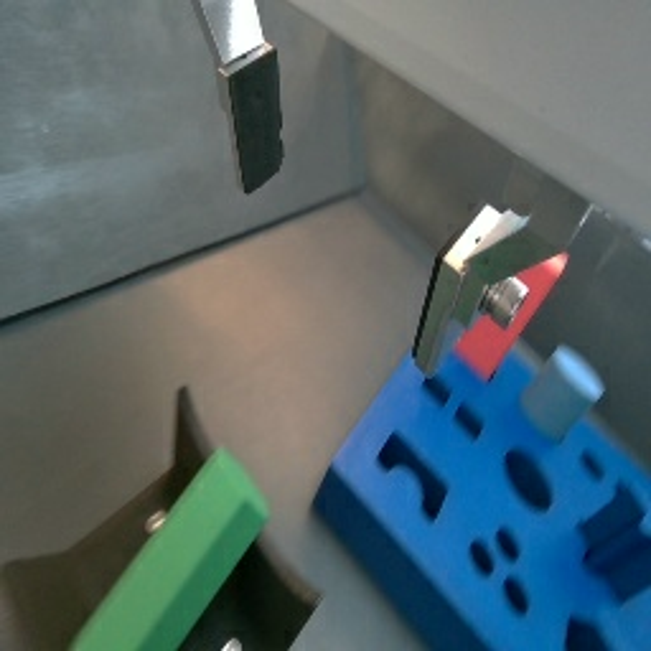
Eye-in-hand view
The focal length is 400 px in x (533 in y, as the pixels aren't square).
Operator: Tell me the distance from the camera to the spot at (303, 548). Use meters. Round it.
Robot: 0.29
Operator: Tell me the distance from the camera to the spot at (461, 265). Use meters. Round it.
Robot: 0.11
Operator: Tell me the distance from the camera to the spot at (306, 240). Use meters. Round it.
Robot: 0.49
Operator: Tell me the distance from the camera to the spot at (397, 413). Use meters. Round it.
Robot: 0.31
Operator: Tell me the distance from the camera to the spot at (197, 380). Use meters. Round it.
Robot: 0.33
Operator: Tell me the distance from the camera to the spot at (219, 207). Use meters. Round it.
Robot: 0.43
